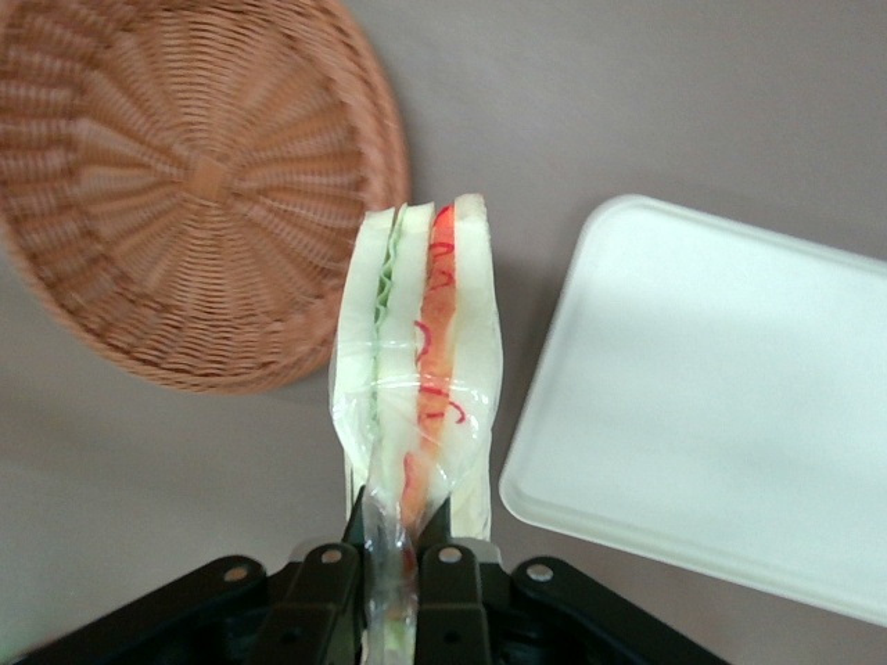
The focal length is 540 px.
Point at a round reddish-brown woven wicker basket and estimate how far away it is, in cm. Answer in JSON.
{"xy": [180, 180], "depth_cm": 38.3}
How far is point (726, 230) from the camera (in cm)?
36.5
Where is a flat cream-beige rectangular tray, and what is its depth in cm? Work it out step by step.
Location: (721, 416)
Edges: (688, 569), (785, 236)
Span in the image = sqrt((785 - 688)^2 + (569 - 236)^2) = 347 px
Actual span ≈ 27.5 cm
Distance from the camera = focal length * actual span / span in the image = 540 * 27.5 / 347 = 42.8 cm
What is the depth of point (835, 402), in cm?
39.3
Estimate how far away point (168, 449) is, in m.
0.467
